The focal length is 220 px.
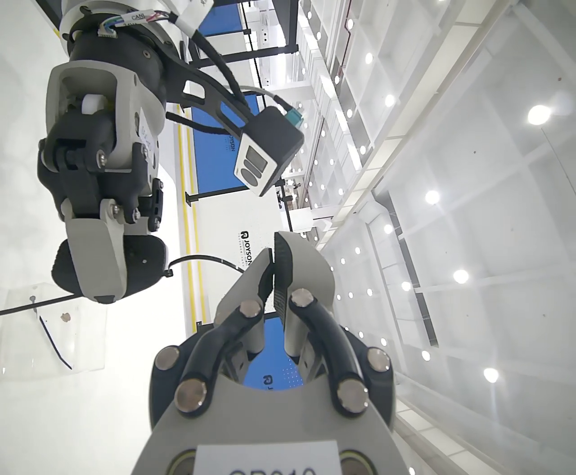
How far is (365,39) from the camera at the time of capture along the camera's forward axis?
3.081 metres

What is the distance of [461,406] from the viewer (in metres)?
2.670

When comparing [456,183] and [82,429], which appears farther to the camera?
[456,183]

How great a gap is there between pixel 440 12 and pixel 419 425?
510.7 cm

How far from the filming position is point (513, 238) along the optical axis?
2041 millimetres

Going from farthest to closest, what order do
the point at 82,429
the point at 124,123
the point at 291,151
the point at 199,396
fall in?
the point at 82,429
the point at 291,151
the point at 124,123
the point at 199,396

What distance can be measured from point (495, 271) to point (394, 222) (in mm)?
1572

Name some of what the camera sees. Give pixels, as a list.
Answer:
- black zip tie (202,257)

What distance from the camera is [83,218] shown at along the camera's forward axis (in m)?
0.097

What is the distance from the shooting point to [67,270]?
109 millimetres

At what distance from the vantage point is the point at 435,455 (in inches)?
99.20

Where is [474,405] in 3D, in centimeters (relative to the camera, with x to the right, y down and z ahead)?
(243.8, 232.4, 259.3)

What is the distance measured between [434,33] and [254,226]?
2.803 metres

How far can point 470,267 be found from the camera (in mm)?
2489

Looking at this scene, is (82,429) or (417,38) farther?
(417,38)

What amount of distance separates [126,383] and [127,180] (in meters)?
0.423

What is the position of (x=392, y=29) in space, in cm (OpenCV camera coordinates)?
(135.7, -248.4, 267.1)

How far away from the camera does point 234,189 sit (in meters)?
1.521
